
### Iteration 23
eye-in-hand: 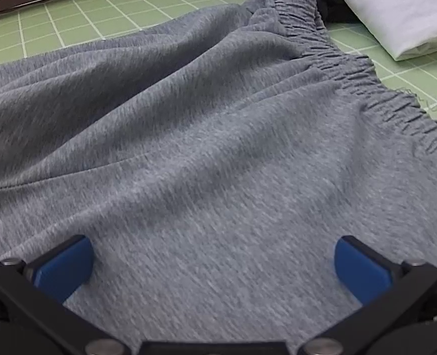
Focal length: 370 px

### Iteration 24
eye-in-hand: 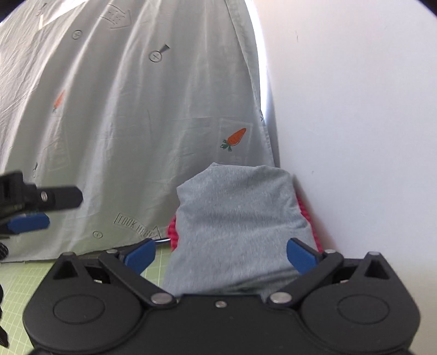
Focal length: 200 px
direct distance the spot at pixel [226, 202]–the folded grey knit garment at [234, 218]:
1.2 in
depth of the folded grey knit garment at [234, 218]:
12.7 in
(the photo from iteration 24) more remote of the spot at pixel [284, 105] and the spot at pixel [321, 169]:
The spot at pixel [284, 105]
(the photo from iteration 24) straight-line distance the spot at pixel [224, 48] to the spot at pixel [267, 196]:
12.6 in
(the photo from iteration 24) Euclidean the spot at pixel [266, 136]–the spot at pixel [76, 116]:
17.4 in
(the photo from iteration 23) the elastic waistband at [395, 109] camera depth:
8.1 in
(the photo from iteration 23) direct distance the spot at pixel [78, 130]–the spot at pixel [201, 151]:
2.7 in
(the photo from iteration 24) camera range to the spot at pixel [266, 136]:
16.5 in
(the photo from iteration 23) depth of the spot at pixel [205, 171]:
6.6 in
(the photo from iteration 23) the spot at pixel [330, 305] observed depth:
5.0 in
